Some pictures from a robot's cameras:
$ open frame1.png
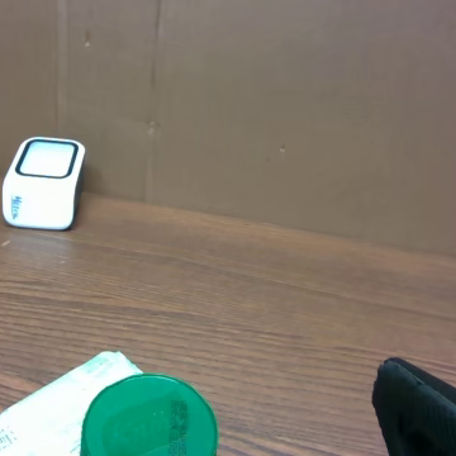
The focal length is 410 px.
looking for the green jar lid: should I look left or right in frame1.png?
Left.

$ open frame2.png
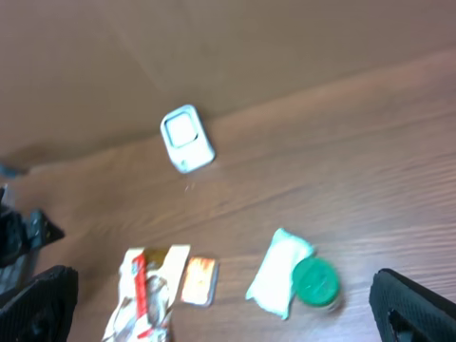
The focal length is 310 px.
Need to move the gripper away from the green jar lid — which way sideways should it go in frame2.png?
Left.

